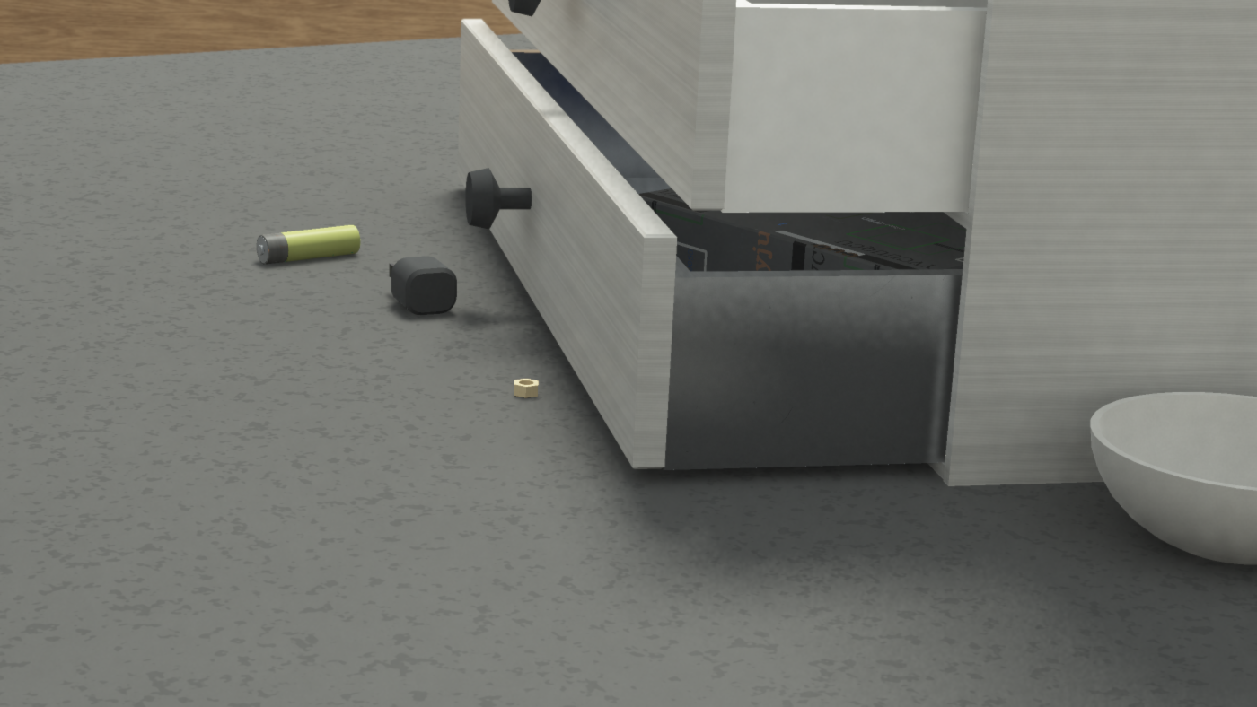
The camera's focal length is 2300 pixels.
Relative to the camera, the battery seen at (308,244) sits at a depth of 112.0 cm.
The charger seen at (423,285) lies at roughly 103.9 cm from the camera.
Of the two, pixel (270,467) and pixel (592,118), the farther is pixel (592,118).
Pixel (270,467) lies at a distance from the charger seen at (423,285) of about 21.1 cm.
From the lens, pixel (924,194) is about 83.5 cm away.
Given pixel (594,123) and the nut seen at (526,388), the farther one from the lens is pixel (594,123).
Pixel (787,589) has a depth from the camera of 75.8 cm.
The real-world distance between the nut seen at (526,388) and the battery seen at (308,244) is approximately 22.7 cm.
